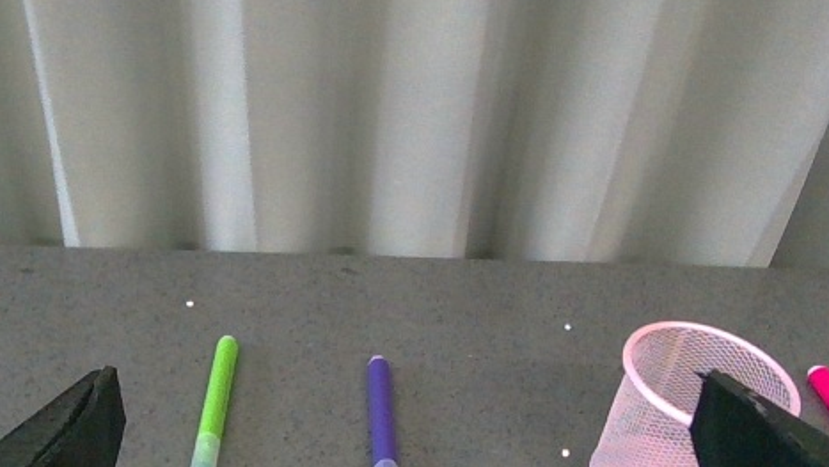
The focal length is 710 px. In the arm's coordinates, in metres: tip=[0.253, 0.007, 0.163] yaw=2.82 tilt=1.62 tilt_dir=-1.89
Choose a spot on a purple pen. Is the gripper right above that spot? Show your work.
Purple pen: pixel (382, 435)
Spot straight below the gripper: below the image
Gap right in the image ≈ 0.027 m
Gap up in the image ≈ 0.269 m
Image right, in the arm's axes = (cos(yaw), sin(yaw)) = (cos(2.82), sin(2.82)) = (-0.949, 0.316)
Image up, in the arm's axes = (-sin(yaw), cos(yaw)) = (-0.316, -0.949)
Move = gap right · image right + gap up · image up = 0.027 · (-0.949, 0.316) + 0.269 · (-0.316, -0.949) = (-0.111, -0.247) m
Goal = tip + move = (0.253, 0.007) + (-0.111, -0.247) = (0.142, -0.240) m
Distance to move = √((-0.111)² + (-0.247)²) = 0.271 m
Lined up (within 0.02 m)? 0.271 ≥ 0.02, so no
